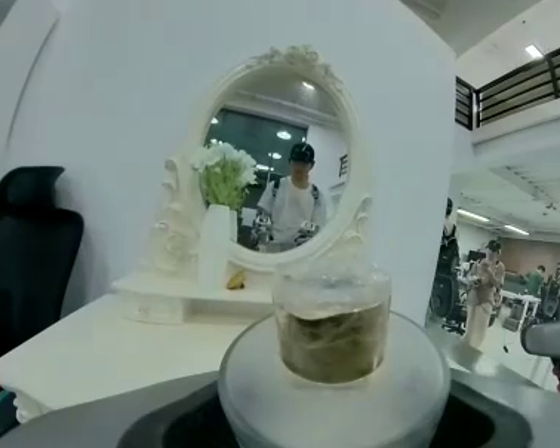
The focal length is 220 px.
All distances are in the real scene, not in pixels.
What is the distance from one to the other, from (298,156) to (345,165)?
0.16m

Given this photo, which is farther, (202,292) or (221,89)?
(221,89)

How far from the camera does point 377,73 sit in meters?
0.69

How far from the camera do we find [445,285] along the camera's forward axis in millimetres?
2040

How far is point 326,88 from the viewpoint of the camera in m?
0.66

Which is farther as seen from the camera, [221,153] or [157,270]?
[157,270]

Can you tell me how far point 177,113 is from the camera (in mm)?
625

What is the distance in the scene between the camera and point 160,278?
1.916 feet

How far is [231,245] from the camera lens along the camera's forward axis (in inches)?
24.61

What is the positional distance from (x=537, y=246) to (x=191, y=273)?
6.30m

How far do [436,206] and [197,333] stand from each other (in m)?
0.90

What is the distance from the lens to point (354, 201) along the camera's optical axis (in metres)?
0.66

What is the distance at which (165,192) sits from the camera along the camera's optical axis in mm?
616

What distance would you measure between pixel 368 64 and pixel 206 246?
2.591 feet

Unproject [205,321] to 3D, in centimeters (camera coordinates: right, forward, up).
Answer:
(-20.3, 55.2, -24.5)

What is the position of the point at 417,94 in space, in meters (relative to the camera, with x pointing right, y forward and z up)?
(0.498, 0.717, 0.528)

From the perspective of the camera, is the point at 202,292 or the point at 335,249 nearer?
the point at 202,292

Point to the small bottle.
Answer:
(332, 343)
